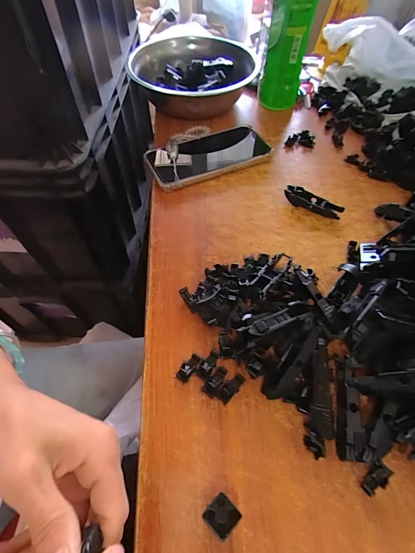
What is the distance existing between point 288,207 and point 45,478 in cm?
34.6

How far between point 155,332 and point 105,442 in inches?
4.77

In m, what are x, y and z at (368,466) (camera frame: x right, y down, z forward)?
(0.119, 0.141, 0.228)

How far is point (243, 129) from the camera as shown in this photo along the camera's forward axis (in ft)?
1.522

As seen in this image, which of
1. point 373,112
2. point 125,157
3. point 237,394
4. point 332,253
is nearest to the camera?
point 237,394

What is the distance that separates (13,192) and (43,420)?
390 millimetres

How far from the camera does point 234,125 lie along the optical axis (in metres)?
0.455

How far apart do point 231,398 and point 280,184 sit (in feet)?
0.909

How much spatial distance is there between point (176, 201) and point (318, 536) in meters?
0.346

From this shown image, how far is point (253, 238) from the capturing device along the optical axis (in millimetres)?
357

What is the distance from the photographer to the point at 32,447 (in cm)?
16.2

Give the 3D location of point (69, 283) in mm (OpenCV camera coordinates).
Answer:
(-292, 15, 651)

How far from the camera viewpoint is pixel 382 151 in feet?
1.372

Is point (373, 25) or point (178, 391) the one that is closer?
point (178, 391)

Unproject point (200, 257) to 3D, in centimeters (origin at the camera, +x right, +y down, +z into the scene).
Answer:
(-0.8, -2.1, 34.0)

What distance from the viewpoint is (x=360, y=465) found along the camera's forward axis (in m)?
0.229

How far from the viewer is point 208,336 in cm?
28.9

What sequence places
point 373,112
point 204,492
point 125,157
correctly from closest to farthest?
1. point 204,492
2. point 373,112
3. point 125,157

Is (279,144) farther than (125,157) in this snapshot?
No

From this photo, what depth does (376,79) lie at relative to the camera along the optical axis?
0.490 metres

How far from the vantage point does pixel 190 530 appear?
0.209 meters

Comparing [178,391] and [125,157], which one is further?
[125,157]

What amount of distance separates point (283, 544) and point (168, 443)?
10.0 cm
